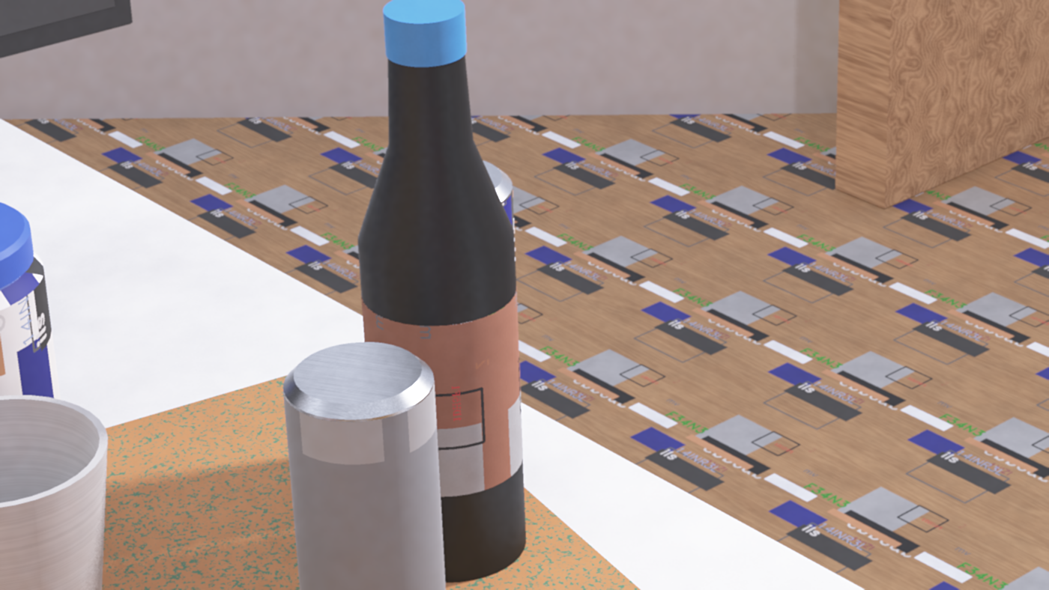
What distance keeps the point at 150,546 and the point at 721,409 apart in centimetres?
200.7

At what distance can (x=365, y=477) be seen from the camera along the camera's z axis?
0.942 m

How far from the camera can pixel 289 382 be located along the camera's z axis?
95.1cm

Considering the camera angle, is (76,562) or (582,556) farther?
(582,556)

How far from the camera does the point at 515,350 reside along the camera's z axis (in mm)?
1052

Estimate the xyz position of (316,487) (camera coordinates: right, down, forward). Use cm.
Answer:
(-7.3, 6.7, 94.9)

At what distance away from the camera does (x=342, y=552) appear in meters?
0.957

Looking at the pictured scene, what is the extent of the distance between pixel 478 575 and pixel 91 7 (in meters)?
0.430

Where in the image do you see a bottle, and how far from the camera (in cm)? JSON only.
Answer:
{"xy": [449, 284], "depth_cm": 101.5}

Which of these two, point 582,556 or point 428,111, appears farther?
point 582,556

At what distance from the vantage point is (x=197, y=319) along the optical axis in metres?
1.286

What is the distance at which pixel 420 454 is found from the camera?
0.950 metres

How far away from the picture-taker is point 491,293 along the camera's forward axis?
3.365 feet

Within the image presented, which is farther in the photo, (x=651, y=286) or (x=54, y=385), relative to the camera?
(x=651, y=286)

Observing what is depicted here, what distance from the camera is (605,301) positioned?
10.904ft

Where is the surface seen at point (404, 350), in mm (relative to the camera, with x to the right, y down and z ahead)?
(-43, 20, 966)

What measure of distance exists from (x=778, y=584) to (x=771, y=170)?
2606 mm

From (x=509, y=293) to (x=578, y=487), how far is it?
13.4 centimetres
